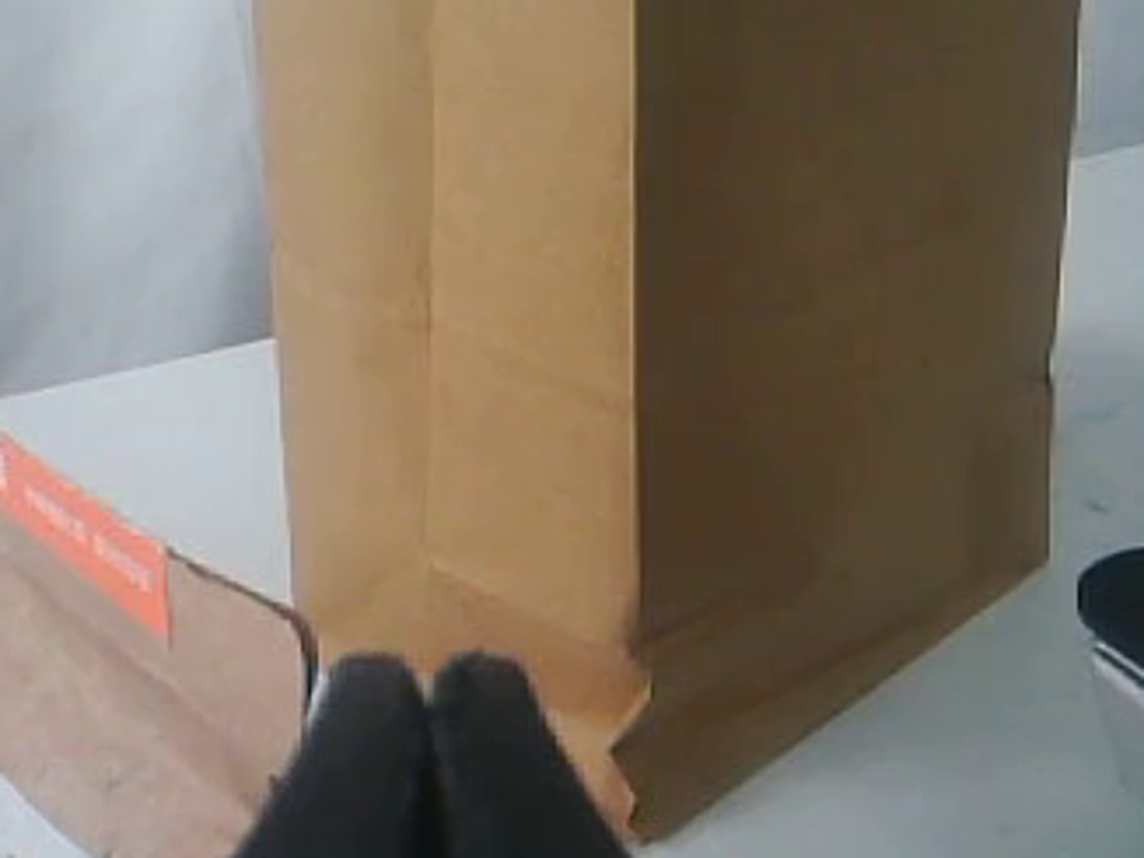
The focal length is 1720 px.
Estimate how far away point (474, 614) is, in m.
0.455
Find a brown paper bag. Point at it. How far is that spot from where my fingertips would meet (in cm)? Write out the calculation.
Where the fingertips would meet: pixel (426, 781), depth ≈ 12.0 cm
Brown paper bag: pixel (673, 103), depth ≈ 35.5 cm
Ahead = object depth - fingertip depth = 35.5 - 12.0 = 23.5 cm
Right of the fingertips ≈ 5.4 cm
Down from the fingertips ≈ -7.7 cm
Total distance = √(ahead² + right² + down²) = √(23.5² + 5.4² + (-7.7)²) = 25.3 cm
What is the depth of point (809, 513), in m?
0.440
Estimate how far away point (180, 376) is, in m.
0.768
